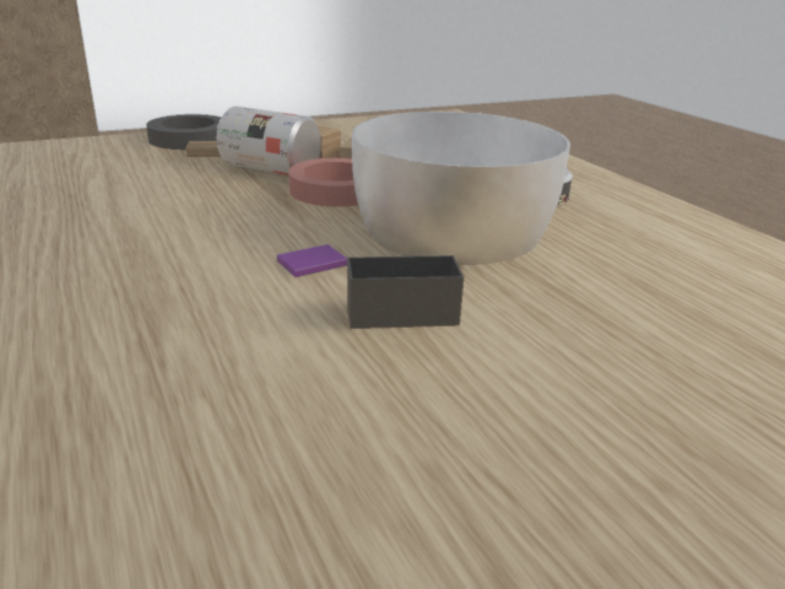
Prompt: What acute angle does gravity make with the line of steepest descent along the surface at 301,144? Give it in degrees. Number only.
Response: 0

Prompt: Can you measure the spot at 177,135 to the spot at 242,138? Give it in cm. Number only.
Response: 15.6

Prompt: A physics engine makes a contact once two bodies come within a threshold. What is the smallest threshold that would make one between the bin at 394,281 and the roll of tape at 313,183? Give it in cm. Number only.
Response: 22.8

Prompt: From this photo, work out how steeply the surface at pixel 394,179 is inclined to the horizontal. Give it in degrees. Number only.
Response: 88

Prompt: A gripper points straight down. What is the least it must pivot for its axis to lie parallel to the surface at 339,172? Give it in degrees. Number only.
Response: 0

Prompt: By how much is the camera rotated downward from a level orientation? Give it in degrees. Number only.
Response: 27

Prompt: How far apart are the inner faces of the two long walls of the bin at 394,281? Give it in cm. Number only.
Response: 3.7

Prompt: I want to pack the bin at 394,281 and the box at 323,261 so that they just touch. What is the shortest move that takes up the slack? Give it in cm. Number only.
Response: 6.3

